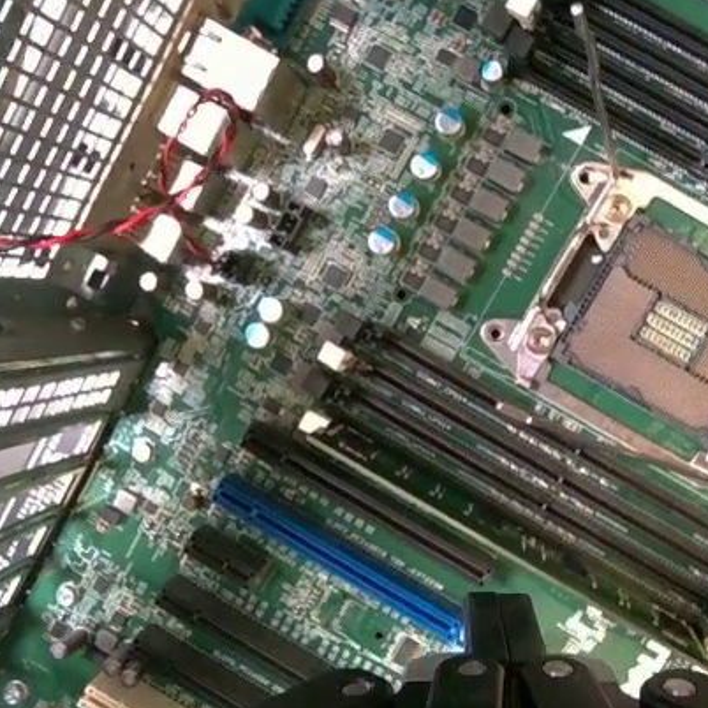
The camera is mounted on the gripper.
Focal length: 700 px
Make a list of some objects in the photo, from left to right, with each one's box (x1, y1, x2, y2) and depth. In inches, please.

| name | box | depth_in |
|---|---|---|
| cylindrical capacitor | [49, 627, 92, 660] | 9.2 |
| black RAM slot | [159, 576, 331, 683] | 8.8 |
| black RAM slot | [185, 525, 269, 585] | 8.7 |
| blue PCIe slot | [213, 476, 463, 645] | 8.6 |
| black RAM slot | [243, 426, 495, 585] | 8.6 |
| cylindrical capacitor | [306, 53, 338, 88] | 8.2 |
| cylindrical capacitor | [368, 225, 400, 255] | 8.3 |
| cylindrical capacitor | [387, 190, 419, 220] | 8.3 |
| cylindrical capacitor | [409, 150, 442, 181] | 8.2 |
| cylindrical capacitor | [433, 106, 465, 139] | 8.2 |
| cylindrical capacitor | [481, 58, 507, 92] | 8.1 |

